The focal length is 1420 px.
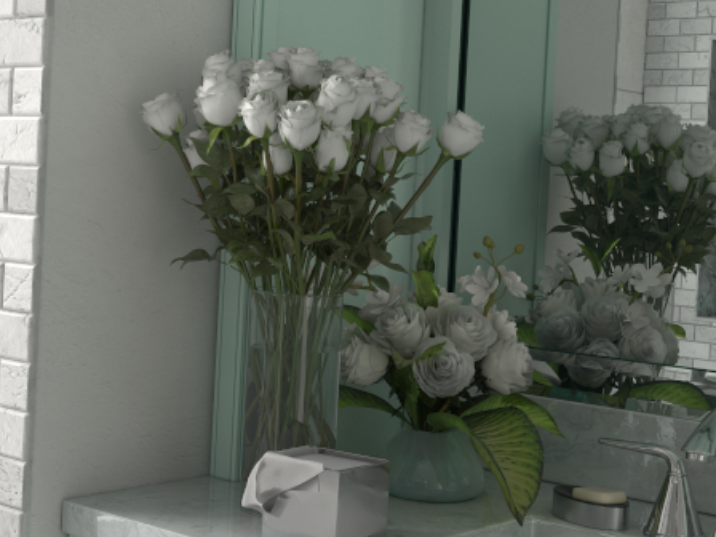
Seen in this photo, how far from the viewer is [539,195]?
91.4 inches

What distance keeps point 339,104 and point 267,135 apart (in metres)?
0.10

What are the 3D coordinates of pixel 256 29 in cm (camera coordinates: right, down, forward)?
(-15, -36, 211)

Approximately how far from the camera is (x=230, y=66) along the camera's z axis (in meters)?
1.90

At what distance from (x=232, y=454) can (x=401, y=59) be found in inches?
28.9

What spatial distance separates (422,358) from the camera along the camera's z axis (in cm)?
202

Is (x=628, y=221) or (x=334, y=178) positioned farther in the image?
(x=628, y=221)

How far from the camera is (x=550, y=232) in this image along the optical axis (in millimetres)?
2309

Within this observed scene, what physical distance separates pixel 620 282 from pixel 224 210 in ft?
2.26

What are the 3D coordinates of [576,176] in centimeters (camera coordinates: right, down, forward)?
(34, -15, 228)

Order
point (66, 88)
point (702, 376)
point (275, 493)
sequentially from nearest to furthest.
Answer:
point (275, 493) < point (66, 88) < point (702, 376)

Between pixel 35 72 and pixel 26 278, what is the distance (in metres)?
0.28

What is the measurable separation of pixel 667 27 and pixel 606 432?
0.63 meters

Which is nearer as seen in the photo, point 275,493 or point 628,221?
point 275,493

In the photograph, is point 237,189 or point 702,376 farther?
point 702,376

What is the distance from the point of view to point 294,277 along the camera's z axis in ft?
6.27

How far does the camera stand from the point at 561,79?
90.3 inches

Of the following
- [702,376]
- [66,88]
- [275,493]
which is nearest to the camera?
[275,493]

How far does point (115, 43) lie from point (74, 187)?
0.70 feet

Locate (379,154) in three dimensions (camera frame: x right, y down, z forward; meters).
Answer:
(0.03, -0.16, 1.93)

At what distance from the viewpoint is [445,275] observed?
95.3 inches

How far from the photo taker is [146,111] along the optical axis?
76.6 inches

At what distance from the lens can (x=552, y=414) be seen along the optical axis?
2.30 metres
